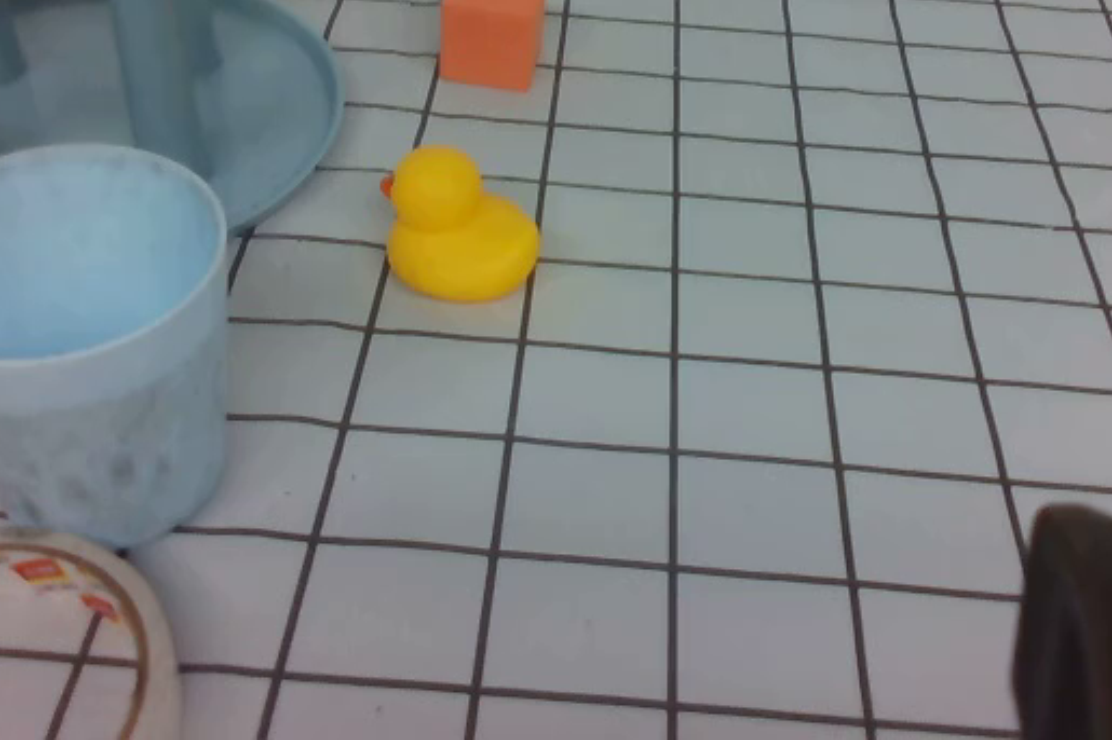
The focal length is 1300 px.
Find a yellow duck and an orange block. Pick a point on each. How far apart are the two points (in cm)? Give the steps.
Yellow duck: at (463, 244), depth ~ 38.5 cm
Orange block: at (497, 1), depth ~ 45.4 cm
Offset across the image ~ 8.5 cm
Depth offset = 45.4 - 38.5 = 6.9 cm
Total distance = sqrt(offset across the image**2 + depth offset**2) = sqrt(8.5**2 + 6.9**2) = 10.9 cm
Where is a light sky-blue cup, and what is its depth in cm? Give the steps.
Position in the image: (70, 264)
Edge pixels: (70, 145), (70, 529)
Size in the image = 529 - 145 = 384 px
Physical size ~ 9.4 cm
Depth = focal length * physical size / size in the image = 1300 * 9.4 / 384 = 31.8 cm
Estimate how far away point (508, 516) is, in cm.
33.4
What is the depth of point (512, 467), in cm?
34.6
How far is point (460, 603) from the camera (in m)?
0.31
